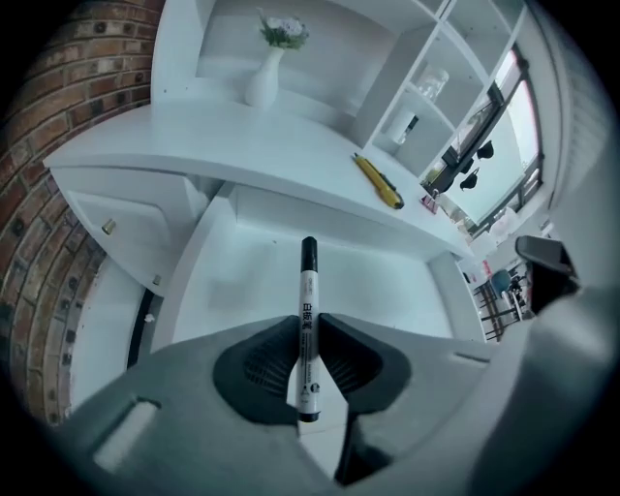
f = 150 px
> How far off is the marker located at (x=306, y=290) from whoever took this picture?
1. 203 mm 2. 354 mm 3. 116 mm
3
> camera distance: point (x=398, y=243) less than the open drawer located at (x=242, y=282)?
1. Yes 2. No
2
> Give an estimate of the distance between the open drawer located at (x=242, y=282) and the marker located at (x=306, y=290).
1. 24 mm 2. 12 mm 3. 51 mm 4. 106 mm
4
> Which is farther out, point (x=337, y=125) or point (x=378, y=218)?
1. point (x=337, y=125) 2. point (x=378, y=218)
1
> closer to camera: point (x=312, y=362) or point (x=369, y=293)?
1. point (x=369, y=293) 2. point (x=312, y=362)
2
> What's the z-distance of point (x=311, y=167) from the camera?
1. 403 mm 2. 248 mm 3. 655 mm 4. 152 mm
4
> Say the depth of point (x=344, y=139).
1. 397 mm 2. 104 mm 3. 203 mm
1
